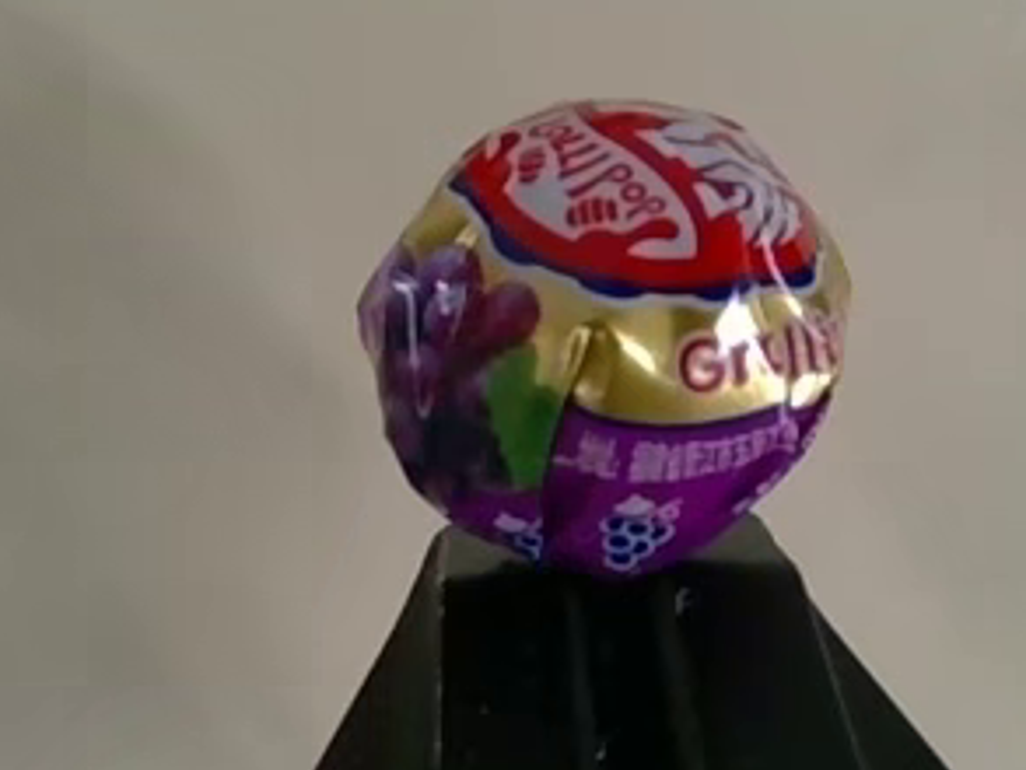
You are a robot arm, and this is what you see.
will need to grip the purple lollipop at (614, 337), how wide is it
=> 28 millimeters
